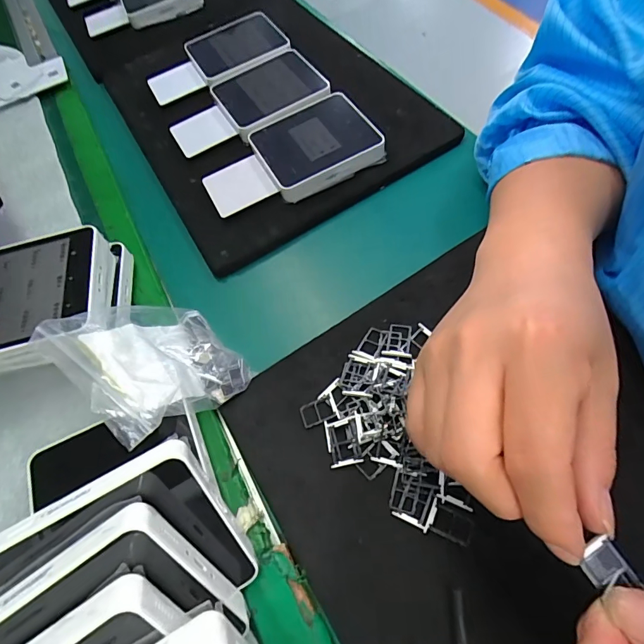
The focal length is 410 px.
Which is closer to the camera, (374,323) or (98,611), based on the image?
(98,611)

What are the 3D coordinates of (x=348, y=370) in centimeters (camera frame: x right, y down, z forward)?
(1.8, 3.2, 26.8)

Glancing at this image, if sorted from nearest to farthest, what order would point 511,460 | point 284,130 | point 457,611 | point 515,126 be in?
point 511,460 < point 457,611 < point 515,126 < point 284,130

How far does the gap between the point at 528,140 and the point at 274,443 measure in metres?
0.25

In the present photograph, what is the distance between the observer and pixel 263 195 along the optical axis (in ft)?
1.14

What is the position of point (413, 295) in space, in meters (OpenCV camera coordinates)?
(0.065, -0.019, 0.292)

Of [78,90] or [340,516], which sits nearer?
[340,516]

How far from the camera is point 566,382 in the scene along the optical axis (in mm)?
138

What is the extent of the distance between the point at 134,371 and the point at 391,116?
0.31 meters

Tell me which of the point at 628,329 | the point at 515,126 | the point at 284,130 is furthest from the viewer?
the point at 284,130

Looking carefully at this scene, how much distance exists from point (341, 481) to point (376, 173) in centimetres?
24.9

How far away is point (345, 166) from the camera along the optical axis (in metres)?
0.34

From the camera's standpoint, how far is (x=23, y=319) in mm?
247

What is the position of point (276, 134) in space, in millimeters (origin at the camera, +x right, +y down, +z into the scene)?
(-40, -166, 365)

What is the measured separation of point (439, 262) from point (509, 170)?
0.243 ft

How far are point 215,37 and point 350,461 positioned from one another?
0.46 meters

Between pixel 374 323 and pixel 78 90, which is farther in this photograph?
pixel 78 90

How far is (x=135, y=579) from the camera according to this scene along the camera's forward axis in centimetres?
16.2

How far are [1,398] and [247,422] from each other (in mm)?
175

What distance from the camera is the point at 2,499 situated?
25.0 cm

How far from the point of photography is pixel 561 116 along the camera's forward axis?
255 millimetres

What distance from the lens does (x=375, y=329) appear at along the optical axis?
11.11 inches

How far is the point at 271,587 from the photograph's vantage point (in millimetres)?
214
